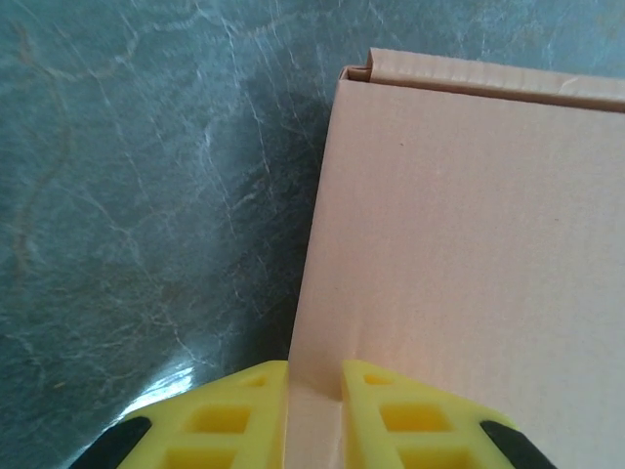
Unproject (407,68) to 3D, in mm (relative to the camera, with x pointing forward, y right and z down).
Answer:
(93, 24, -41)

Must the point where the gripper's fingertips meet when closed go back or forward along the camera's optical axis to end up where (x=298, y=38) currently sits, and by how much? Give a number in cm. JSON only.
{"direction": "forward", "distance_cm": 2.0}

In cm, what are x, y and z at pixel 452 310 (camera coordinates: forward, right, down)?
(9.3, 3.5, 1.8)

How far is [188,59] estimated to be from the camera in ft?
0.30

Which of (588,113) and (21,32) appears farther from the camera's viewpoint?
(588,113)

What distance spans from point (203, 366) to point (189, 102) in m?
0.07

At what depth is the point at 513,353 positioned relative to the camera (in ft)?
0.30

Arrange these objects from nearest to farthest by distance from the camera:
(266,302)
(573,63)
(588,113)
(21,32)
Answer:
(21,32)
(588,113)
(266,302)
(573,63)

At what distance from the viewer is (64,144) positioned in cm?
7.6

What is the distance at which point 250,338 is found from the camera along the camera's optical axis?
0.374 feet

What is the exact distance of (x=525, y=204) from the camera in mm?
93

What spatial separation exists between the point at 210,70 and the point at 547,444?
12.4cm

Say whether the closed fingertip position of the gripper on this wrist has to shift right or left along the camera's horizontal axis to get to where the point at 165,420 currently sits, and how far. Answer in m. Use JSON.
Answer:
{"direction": "left", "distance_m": 0.025}

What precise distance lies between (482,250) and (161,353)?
8.3 centimetres

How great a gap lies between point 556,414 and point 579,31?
1.171 feet

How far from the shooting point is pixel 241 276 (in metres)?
0.11

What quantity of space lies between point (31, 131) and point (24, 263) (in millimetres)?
25

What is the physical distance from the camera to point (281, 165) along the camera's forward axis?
115 mm

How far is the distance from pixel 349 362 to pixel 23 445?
6.9 centimetres

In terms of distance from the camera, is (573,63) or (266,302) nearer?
(266,302)

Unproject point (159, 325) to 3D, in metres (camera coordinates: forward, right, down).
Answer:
(0.094, -0.036, 0.022)

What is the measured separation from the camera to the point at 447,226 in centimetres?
9.3

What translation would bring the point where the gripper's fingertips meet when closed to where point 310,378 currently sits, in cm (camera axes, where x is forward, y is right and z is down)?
(0.0, -0.1, 0.0)

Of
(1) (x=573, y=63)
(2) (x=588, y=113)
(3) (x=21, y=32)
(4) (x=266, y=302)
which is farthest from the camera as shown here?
(1) (x=573, y=63)

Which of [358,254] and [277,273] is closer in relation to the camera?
[358,254]

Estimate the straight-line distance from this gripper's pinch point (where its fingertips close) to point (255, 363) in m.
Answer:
0.03

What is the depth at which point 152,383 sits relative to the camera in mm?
94
